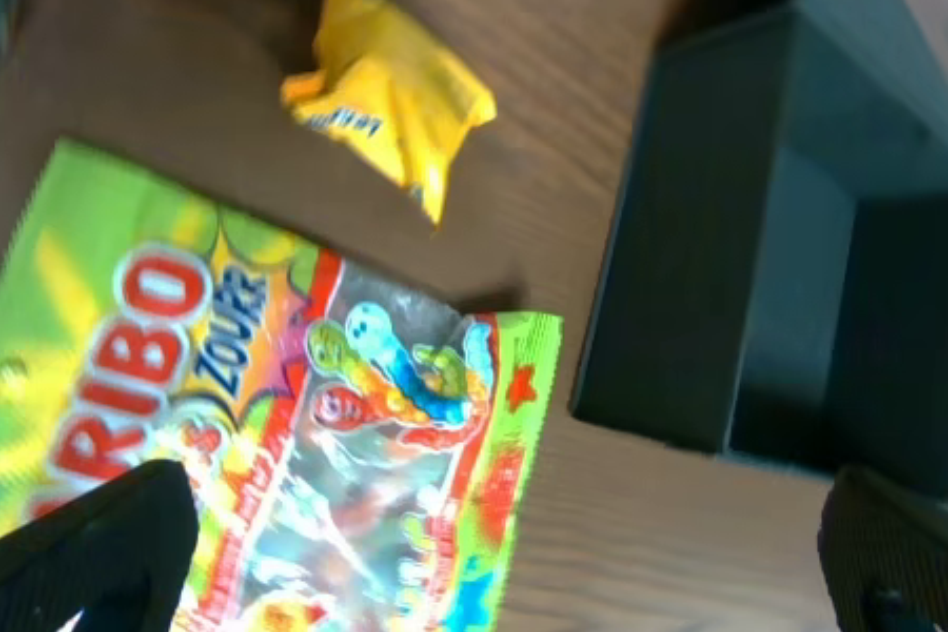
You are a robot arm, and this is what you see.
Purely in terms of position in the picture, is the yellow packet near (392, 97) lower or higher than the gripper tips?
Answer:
Higher.
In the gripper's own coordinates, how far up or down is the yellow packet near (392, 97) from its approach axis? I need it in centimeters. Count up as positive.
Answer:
2.1
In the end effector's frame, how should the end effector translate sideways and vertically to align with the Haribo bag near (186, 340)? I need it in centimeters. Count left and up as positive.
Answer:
[9.2, -3.8]
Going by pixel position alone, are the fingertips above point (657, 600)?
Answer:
Yes.
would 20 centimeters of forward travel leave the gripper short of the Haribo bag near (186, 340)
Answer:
No.
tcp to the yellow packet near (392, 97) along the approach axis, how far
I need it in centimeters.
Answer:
15.3
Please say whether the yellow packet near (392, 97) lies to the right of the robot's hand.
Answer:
No.
